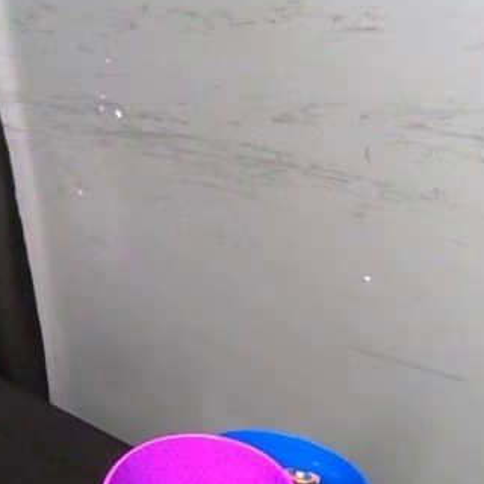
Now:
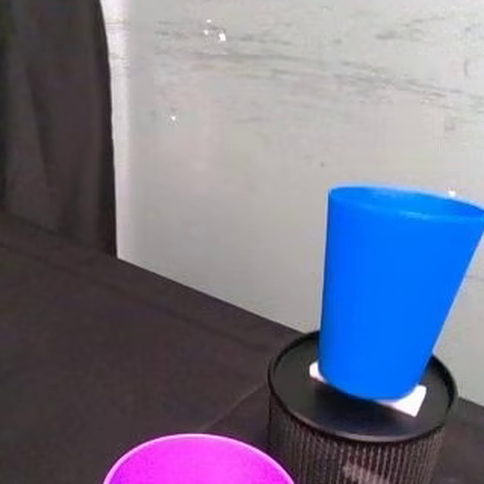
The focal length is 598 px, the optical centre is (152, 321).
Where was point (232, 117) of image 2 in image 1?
[138, 194]
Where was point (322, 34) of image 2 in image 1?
[219, 114]
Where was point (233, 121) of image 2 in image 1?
[140, 199]
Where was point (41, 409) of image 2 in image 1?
out of view
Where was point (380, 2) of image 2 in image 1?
[273, 84]
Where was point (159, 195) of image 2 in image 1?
[77, 269]
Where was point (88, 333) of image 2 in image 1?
out of view
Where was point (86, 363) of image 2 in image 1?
out of view
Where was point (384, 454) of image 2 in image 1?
out of view
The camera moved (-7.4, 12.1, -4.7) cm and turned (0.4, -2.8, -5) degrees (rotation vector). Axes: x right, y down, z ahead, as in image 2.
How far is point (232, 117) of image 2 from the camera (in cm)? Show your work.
Match in image 1: (138, 194)
Lens distortion: small
Without the rotation = (138, 194) rotated by (-0.4, 2.8, 5) degrees = (178, 199)
Disparity in y = 199 - 117 = 82 px
Pixels from centre = 199 - 321 = -122 px
Depth = (focal length · move down - pixels from centre · move ahead) / disparity = (598 · 12.1 - (-122) · (-4.7)) / 82 = (7235.8 - 573.4) / 82 = 6662.4 / 82 = 81.2 cm
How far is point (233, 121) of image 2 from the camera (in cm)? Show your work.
Match in image 1: (140, 199)
Lens distortion: small
Without the rotation = (140, 199) rotated by (-0.4, 2.8, 5) degrees = (180, 204)
Disparity in y = 204 - 121 = 83 px
Pixels from centre = 204 - 321 = -117 px
Depth = (focal length · move down - pixels from centre · move ahead) / disparity = (598 · 12.1 - (-117) · (-4.7)) / 83 = (7235.8 - 549.9) / 83 = 6685.9 / 83 = 80.6 cm
